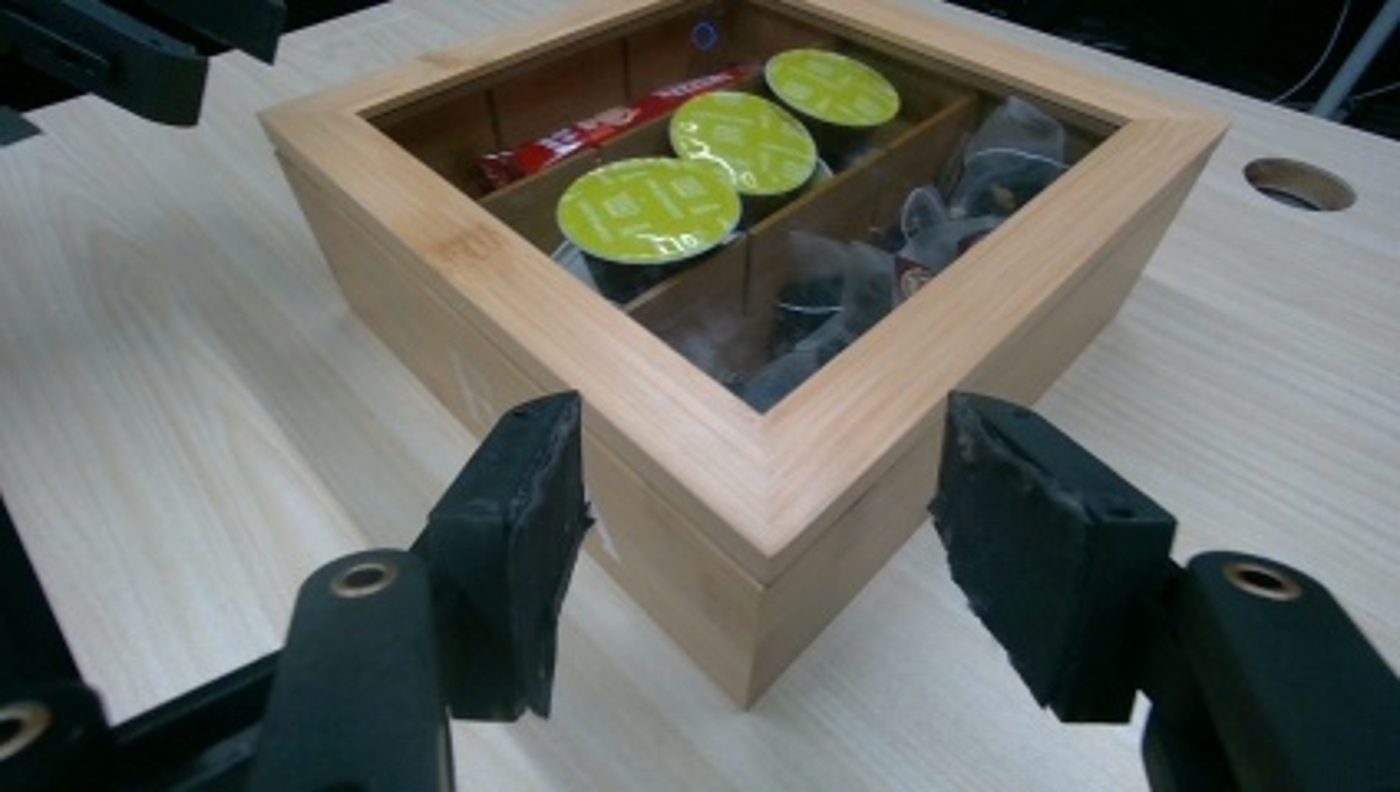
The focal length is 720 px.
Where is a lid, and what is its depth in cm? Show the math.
Position in the image: (648, 209)
Edge pixels: (559, 211), (737, 211)
Size in pixels = 737 - 559 = 178 px
Physical size: about 5.2 cm
Depth = focal length * physical size / size in pixels = 720 * 5.2 / 178 = 21.0 cm
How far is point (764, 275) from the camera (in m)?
0.229
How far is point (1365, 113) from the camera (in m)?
1.649
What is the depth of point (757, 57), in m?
0.347
